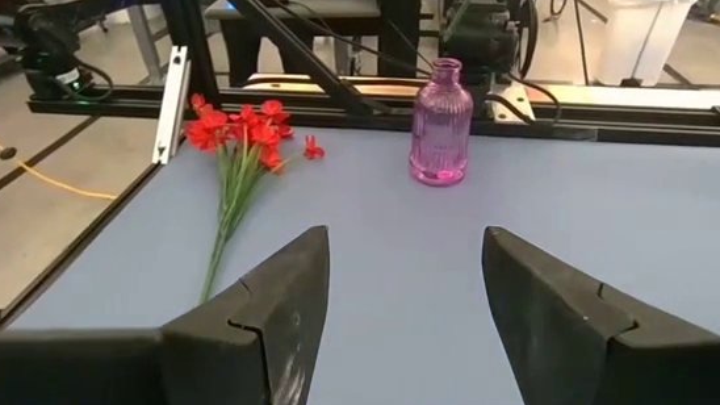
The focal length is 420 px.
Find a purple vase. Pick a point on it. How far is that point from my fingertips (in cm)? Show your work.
Where the fingertips would meet: pixel (409, 246), depth ≈ 10.9 cm
Purple vase: pixel (443, 100), depth ≈ 41.8 cm
Forward = object depth − fingertip depth = 41.8 − 10.9 = 30.9 cm
Right of the fingertips ≈ 6.3 cm
Down from the fingertips ≈ -9.2 cm
Straight-line distance = √(forward² + right² + down²) = √(30.9² + 6.3² + (-9.2)²) = 32.9 cm
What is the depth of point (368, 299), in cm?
33.8
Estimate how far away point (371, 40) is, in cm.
91.4
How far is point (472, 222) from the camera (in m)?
0.410
